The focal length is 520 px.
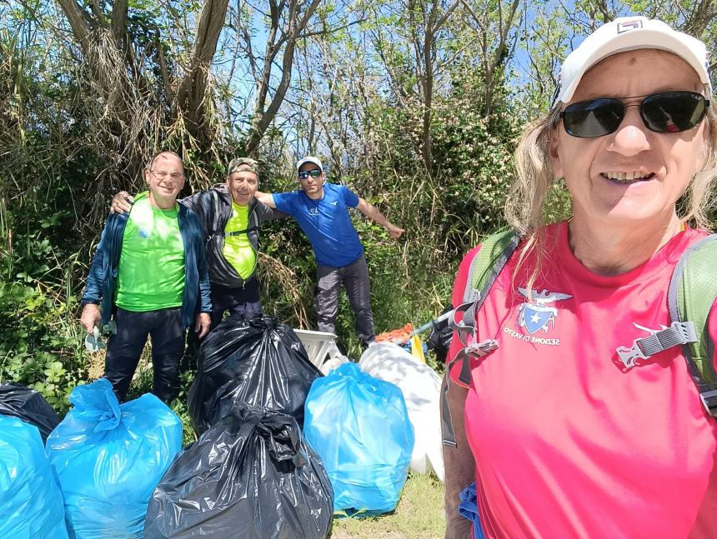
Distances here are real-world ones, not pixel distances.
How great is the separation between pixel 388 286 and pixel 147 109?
2773 millimetres

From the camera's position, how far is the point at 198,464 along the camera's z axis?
2205 millimetres

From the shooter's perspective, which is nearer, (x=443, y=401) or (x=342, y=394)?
(x=443, y=401)

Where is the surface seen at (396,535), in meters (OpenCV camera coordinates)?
(0.19, 1.35, 2.64)

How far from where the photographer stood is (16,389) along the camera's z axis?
2559 mm

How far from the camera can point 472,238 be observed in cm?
598

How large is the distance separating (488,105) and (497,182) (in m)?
0.95

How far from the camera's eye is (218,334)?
328 centimetres

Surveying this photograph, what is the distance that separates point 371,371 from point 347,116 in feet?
11.1

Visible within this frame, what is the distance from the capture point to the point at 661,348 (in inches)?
30.9

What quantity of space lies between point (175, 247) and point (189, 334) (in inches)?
33.0

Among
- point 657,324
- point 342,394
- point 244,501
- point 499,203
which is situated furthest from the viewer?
point 499,203

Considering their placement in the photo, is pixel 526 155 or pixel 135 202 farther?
pixel 135 202

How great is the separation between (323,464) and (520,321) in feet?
5.85

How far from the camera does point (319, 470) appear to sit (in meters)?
2.37

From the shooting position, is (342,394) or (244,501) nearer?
(244,501)

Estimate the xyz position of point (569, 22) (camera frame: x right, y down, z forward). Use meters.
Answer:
(2.79, -3.28, 6.91)

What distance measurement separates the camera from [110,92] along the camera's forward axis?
4238 mm

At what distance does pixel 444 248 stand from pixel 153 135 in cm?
330

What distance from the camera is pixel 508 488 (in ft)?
3.00

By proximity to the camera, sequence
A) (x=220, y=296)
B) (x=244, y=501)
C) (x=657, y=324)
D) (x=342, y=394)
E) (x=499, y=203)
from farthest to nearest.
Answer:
(x=499, y=203) > (x=220, y=296) > (x=342, y=394) > (x=244, y=501) > (x=657, y=324)

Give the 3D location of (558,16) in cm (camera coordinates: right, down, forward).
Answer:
(269, -342, 702)

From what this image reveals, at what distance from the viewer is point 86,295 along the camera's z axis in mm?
3266
